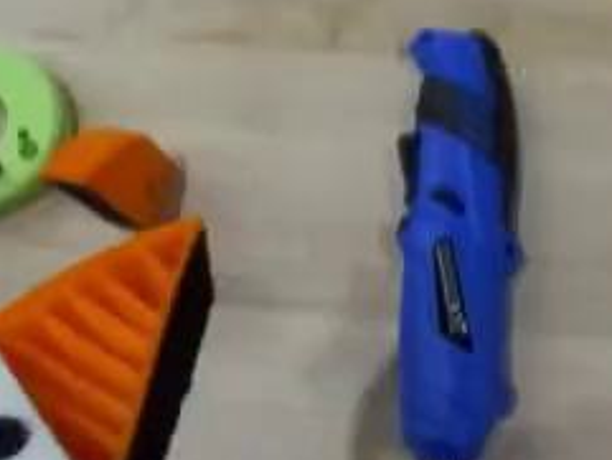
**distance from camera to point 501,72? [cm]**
43.3 cm

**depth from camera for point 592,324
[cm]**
42.3 cm

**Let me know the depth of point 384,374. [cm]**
43.3 cm

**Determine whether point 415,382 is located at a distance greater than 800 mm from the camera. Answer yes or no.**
no

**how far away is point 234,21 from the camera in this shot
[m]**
0.491 m

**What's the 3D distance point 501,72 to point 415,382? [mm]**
153 mm

